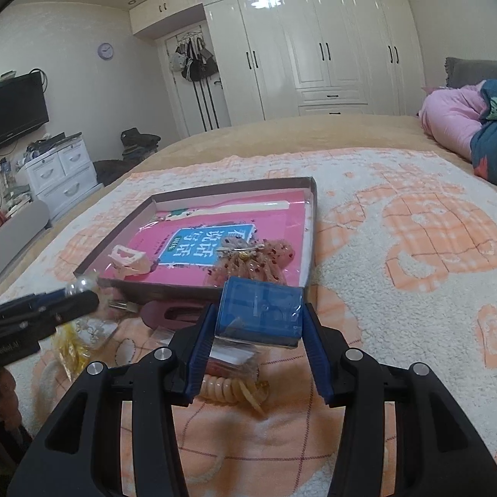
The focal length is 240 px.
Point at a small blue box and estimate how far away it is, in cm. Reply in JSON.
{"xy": [261, 313], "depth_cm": 11.0}
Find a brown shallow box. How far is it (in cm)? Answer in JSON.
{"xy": [138, 292], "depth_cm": 21.4}
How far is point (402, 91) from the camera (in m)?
1.77
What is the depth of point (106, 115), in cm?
171.3
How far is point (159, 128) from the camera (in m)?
2.60
